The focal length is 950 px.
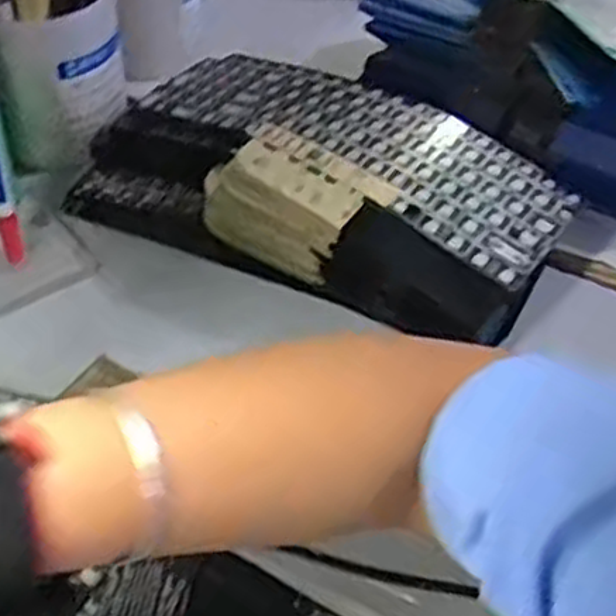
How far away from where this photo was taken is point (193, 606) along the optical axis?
47.4 cm

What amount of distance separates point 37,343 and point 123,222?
122 mm

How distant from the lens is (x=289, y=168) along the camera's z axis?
0.637m

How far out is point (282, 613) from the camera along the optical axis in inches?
19.17

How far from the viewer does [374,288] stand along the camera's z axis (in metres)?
0.618

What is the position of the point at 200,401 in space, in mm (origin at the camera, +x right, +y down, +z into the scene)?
(-38, 33, 337)

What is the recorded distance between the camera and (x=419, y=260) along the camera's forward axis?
0.609m

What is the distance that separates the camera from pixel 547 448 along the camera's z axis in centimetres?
31.4

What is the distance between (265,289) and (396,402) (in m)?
0.342

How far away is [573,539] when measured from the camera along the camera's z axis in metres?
0.304

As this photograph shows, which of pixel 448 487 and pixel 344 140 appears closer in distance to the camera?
pixel 448 487

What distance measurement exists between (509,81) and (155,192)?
0.280 m

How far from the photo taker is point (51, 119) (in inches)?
28.75

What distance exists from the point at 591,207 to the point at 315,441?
1.555 feet

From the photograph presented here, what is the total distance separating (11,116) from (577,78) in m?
0.424

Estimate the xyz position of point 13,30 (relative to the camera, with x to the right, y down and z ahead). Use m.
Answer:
(-0.220, -0.207, 0.689)

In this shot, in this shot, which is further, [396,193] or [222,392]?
[396,193]

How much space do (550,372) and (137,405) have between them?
0.148 metres

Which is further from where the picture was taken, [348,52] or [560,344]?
[348,52]

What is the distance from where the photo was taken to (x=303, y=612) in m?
0.490

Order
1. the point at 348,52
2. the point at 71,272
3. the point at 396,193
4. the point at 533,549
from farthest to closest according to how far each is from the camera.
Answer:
the point at 348,52 → the point at 71,272 → the point at 396,193 → the point at 533,549

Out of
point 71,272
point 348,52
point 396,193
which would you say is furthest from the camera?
point 348,52

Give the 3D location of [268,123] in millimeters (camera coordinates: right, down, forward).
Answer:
(-28, -132, 670)
